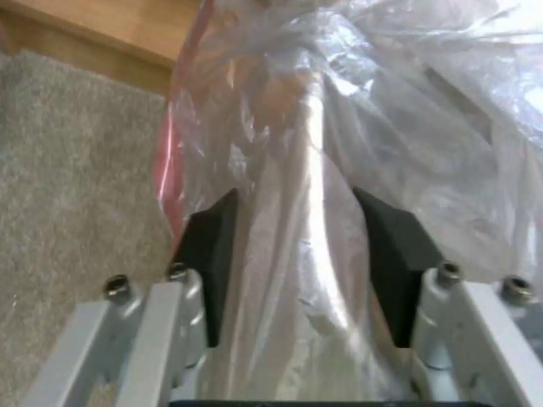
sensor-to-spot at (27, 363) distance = 273 millimetres
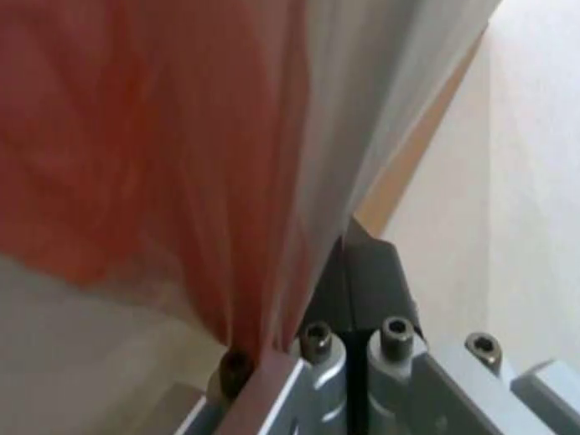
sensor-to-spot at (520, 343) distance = 564 millimetres
